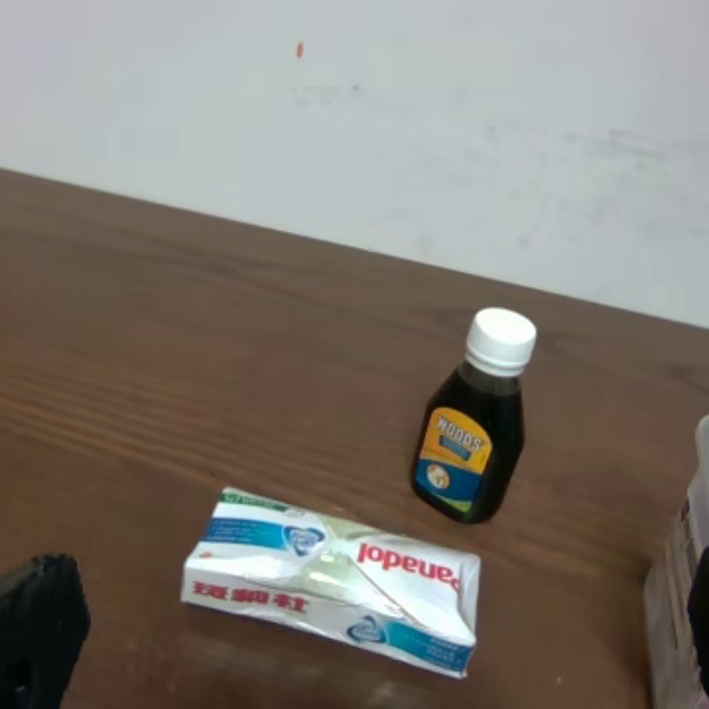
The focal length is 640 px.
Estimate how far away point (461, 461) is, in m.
0.322
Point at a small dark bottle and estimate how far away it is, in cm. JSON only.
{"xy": [471, 442], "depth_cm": 31.4}
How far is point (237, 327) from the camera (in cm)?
47.4
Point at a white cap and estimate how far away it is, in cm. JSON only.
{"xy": [497, 345], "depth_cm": 29.0}
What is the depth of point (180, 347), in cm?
44.0
